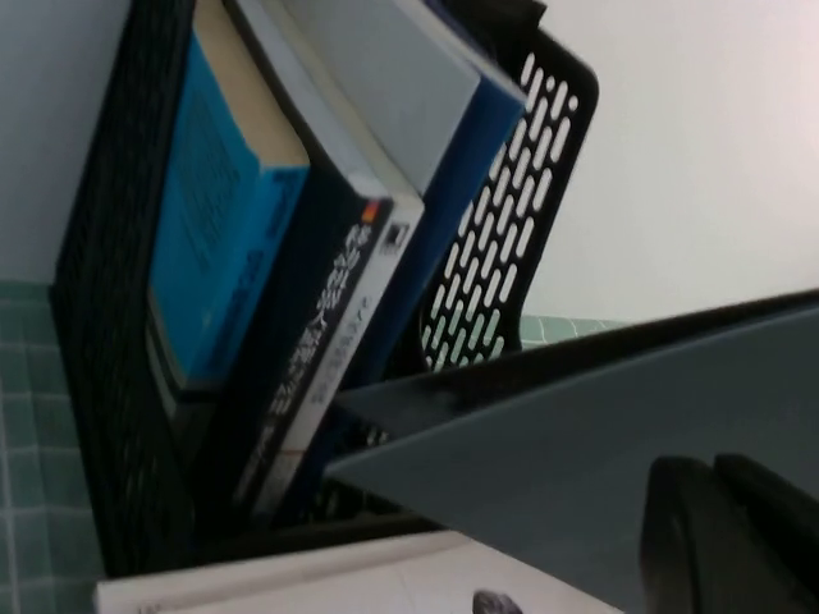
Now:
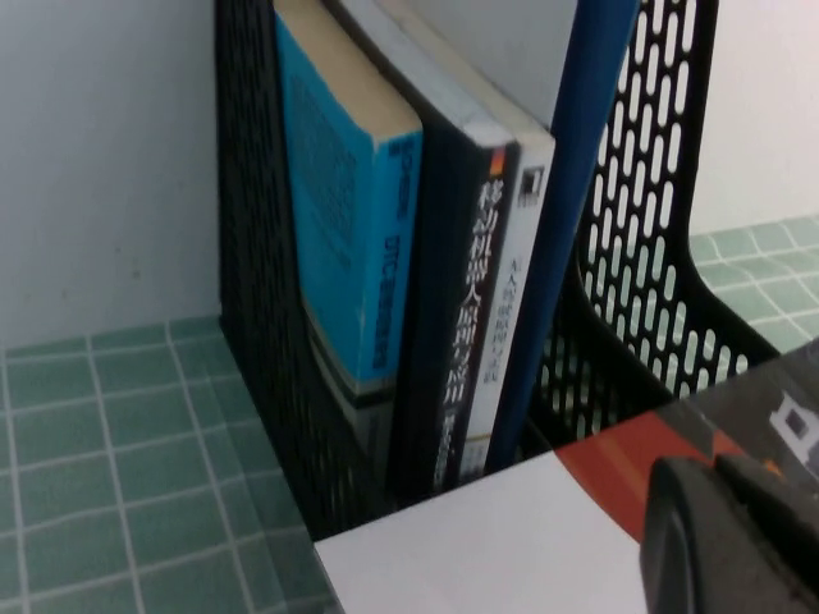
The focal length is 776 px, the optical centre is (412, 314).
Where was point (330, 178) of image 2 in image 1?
[210, 181]
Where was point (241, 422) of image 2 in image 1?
[48, 395]
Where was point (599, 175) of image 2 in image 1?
[456, 244]
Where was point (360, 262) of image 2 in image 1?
[219, 267]
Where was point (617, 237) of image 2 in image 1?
[460, 301]
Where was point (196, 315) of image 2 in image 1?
[25, 279]
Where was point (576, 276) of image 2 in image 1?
[417, 326]
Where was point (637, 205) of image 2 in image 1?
[483, 277]
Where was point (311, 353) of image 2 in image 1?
[144, 341]
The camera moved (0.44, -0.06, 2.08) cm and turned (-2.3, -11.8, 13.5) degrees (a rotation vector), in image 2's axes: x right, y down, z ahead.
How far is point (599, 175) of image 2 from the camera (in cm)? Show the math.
Same point in image 1: (456, 244)
Lens distortion: small
Without the rotation = (456, 244) rotated by (2.3, 11.8, -13.5) degrees = (597, 182)
Disparity in y = 182 - 175 = 7 px, too small to triangulate
Depth: about 56.5 cm
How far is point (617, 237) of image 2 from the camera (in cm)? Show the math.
Same point in image 1: (460, 301)
Lens distortion: small
Without the rotation = (460, 301) rotated by (2.3, 11.8, -13.5) degrees = (615, 238)
Disparity in x = 615 - 617 = -2 px, too small to triangulate
Depth: about 55.8 cm
